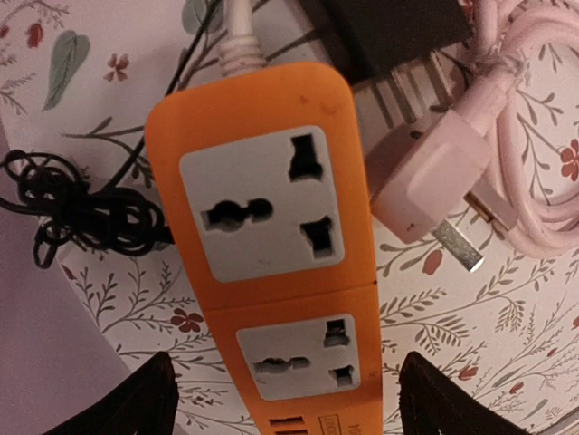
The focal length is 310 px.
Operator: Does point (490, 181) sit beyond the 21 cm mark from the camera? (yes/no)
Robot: No
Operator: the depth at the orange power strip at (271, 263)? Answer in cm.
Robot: 7.5
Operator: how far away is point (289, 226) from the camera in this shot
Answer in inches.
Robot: 2.8
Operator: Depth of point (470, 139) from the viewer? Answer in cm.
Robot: 6.3
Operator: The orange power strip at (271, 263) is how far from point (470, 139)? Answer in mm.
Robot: 57
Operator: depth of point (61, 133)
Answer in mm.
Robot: 95
